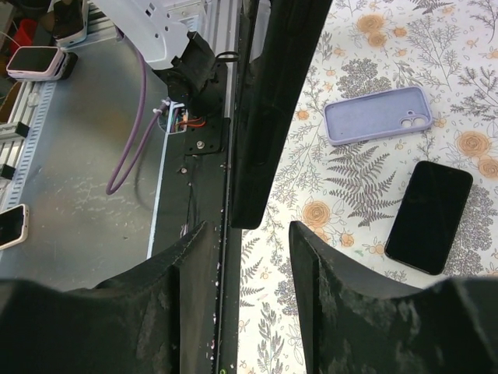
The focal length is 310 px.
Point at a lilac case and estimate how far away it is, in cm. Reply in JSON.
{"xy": [393, 112], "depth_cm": 46.7}
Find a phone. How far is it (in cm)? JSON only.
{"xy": [424, 229], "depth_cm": 39.6}
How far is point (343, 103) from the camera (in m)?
0.498
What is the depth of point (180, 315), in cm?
9.0
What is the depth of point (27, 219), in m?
0.605
